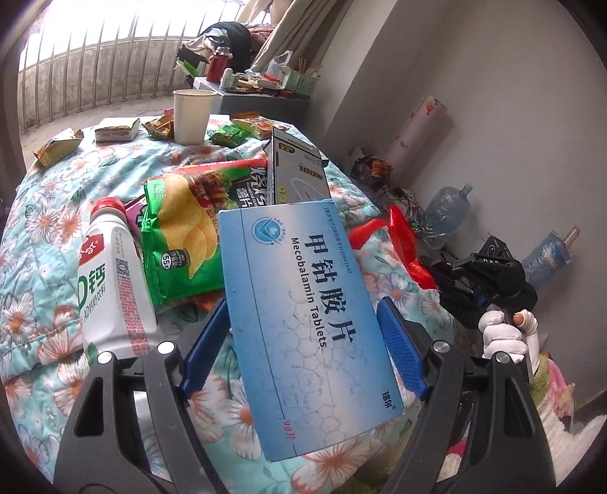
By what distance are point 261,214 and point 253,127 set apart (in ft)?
1.18

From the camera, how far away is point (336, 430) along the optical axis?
0.07 meters

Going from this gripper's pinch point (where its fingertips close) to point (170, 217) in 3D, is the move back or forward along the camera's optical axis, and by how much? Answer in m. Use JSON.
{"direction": "forward", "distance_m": 0.056}

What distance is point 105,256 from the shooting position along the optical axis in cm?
11.6

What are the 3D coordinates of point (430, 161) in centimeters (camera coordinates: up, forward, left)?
(58.3, 146.1, -91.3)

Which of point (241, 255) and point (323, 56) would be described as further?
point (323, 56)

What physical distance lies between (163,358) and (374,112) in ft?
5.79

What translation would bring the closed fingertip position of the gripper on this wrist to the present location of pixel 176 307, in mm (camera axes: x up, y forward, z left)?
(-23, 45, 112)

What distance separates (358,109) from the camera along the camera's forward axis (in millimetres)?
1302

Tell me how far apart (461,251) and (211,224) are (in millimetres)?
1814

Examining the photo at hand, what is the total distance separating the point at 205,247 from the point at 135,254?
0.214 ft

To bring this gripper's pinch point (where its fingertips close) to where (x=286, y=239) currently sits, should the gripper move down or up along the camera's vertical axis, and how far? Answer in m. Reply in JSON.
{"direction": "up", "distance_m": 0.035}

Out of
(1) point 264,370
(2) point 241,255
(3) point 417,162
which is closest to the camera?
(1) point 264,370

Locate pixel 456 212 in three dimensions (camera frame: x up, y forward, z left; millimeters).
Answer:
(181, 1257, -970)

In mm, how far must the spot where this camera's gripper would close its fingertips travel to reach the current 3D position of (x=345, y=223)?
219

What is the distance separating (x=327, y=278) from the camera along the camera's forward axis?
0.11 meters

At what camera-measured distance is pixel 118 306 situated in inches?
4.10

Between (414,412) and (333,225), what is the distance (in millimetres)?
236

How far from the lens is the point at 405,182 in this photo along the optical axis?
1.64 meters

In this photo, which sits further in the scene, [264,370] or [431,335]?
[431,335]

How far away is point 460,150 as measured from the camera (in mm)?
1276

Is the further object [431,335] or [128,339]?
[431,335]

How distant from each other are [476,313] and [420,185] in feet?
5.12

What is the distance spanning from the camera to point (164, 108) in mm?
1381

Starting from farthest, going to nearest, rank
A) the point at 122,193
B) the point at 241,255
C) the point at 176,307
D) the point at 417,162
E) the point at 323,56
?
1. the point at 417,162
2. the point at 323,56
3. the point at 122,193
4. the point at 176,307
5. the point at 241,255

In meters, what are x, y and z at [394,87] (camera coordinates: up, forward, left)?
(1.105, 1.320, -0.643)

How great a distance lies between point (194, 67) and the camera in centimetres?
106.3
